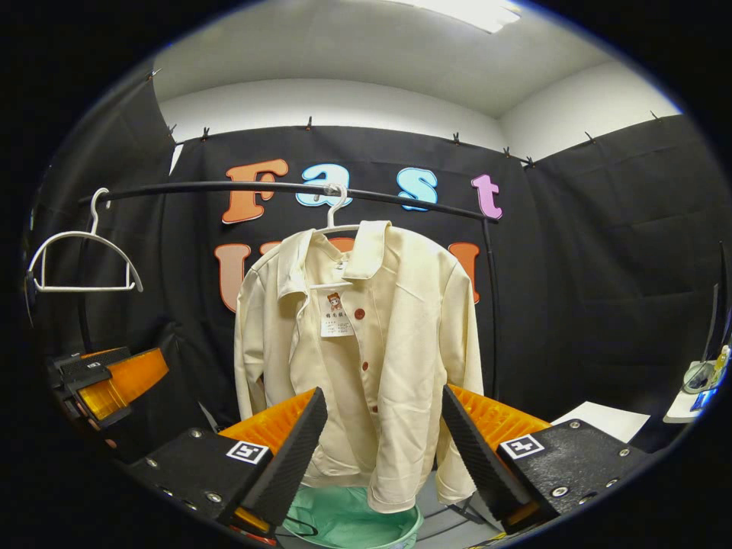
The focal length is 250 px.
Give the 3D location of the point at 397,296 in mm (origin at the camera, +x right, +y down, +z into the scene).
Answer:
(43, 34, 325)

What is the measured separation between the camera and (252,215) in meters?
0.895

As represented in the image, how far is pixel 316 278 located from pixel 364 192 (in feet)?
0.663

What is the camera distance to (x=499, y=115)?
2.070m

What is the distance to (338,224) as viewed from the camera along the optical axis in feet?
3.168

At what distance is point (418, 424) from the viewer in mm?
273

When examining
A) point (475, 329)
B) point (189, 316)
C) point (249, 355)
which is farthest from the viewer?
point (189, 316)

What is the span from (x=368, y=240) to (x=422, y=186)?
86.7 centimetres

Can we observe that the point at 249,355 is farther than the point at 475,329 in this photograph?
Yes

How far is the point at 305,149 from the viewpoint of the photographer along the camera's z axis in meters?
1.010

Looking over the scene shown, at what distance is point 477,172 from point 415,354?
4.276 ft

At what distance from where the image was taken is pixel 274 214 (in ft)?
3.009

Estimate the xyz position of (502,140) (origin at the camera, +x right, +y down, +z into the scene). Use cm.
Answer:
(157.5, -180.9, 211.4)

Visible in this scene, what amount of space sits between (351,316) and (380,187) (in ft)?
2.833

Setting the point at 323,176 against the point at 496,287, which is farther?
the point at 323,176

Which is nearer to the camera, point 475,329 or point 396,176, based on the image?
point 475,329

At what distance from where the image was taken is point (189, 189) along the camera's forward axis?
11.72 inches

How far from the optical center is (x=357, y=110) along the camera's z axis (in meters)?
1.781

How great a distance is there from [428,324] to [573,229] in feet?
4.650

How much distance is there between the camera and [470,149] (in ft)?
3.983

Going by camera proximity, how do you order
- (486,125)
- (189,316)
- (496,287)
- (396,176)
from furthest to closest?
1. (486,125)
2. (396,176)
3. (189,316)
4. (496,287)

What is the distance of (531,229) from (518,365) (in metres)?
0.909

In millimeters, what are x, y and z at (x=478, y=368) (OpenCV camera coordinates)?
(157, 150, 293)
